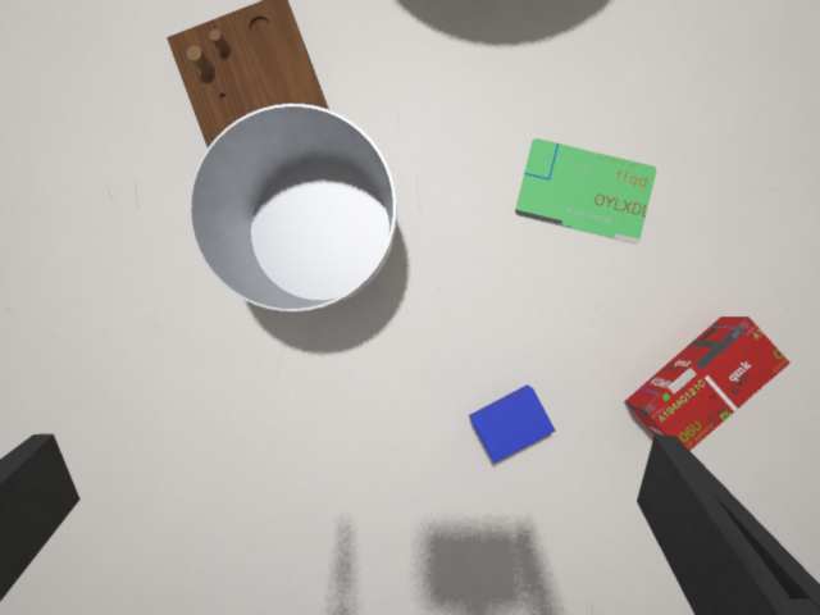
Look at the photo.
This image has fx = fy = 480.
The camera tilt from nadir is 1°.
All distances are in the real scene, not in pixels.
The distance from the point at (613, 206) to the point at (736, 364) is 5in.
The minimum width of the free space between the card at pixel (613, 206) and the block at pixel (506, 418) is 4in.
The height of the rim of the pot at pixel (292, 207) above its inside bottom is 3in.
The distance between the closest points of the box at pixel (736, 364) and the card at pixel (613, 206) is 3in.
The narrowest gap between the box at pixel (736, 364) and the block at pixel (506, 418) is 2in.
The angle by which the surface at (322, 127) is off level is 86°.
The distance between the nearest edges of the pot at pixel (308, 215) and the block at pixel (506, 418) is 4in.
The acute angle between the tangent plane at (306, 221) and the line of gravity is 90°.
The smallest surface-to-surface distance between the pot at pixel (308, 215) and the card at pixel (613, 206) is 3in.
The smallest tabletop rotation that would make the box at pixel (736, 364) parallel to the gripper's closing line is 41°.
